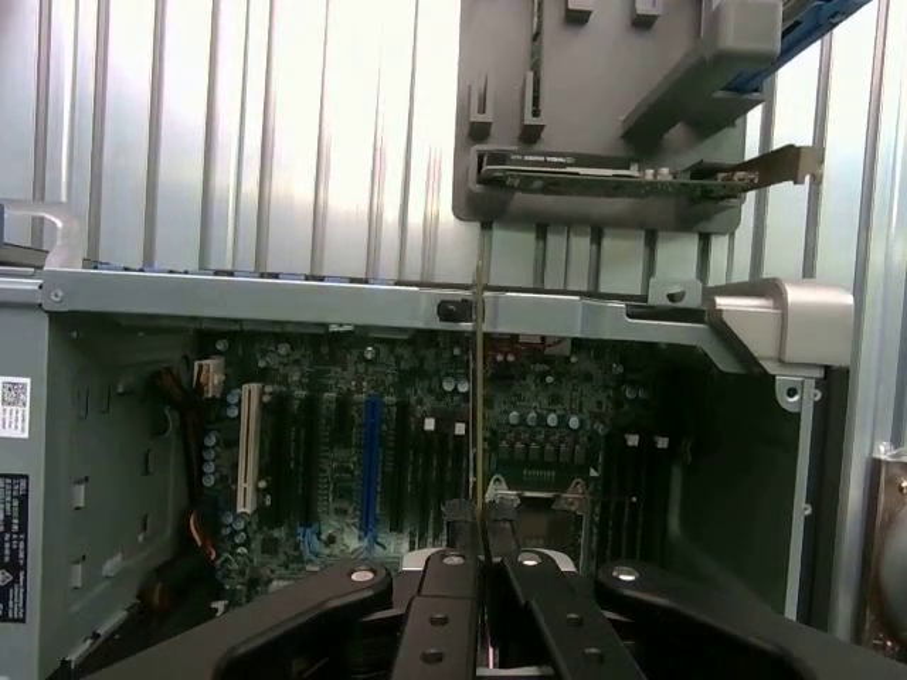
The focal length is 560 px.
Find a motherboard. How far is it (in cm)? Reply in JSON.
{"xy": [337, 449], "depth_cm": 38.4}
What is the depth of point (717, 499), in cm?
33.3
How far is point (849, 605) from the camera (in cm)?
42.2
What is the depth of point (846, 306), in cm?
23.6
